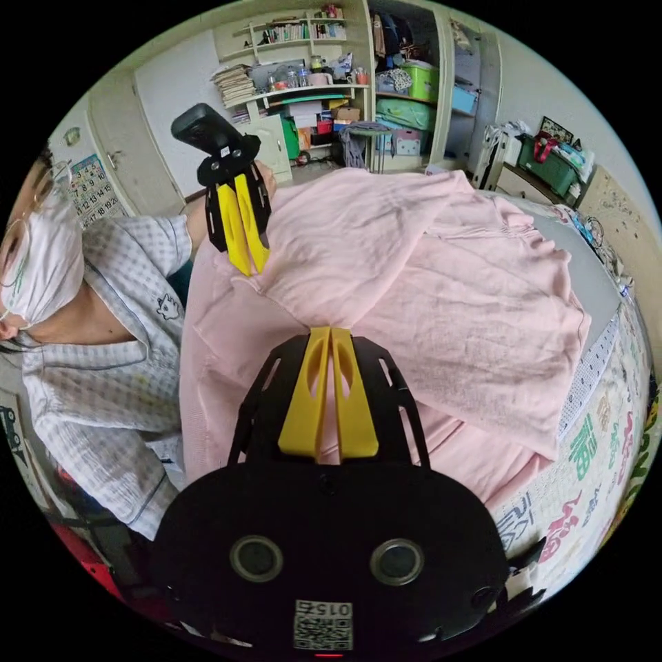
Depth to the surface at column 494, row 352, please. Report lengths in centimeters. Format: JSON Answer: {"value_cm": 17.8}
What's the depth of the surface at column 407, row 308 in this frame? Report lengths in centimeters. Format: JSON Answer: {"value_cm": 21.3}
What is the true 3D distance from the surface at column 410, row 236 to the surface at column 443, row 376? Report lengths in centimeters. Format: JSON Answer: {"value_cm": 20.9}
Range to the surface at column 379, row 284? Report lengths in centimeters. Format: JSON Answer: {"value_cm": 23.1}
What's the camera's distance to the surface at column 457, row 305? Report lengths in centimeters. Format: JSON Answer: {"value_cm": 21.1}
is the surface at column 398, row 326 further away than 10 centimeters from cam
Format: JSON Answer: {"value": true}
